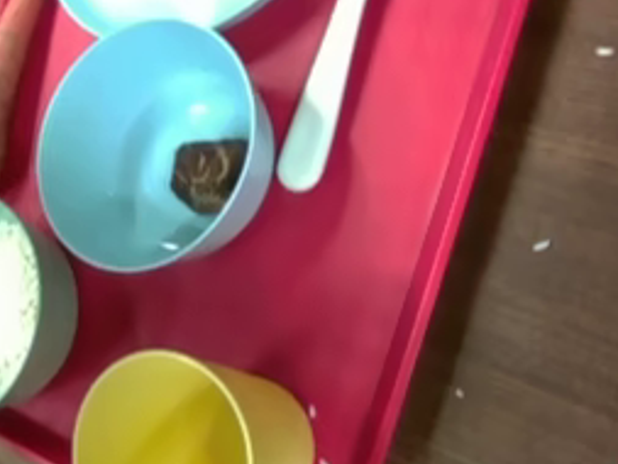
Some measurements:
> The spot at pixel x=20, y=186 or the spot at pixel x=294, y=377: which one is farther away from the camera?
spot at pixel x=20, y=186
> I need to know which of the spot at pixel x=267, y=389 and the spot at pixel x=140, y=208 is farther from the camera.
spot at pixel x=140, y=208
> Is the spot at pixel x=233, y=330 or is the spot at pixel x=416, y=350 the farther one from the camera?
spot at pixel x=233, y=330
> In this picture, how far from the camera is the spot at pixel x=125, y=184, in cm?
39.8
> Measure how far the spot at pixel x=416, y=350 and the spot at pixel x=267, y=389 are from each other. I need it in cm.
6.1
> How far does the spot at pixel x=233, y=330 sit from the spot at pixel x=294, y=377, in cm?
3.7
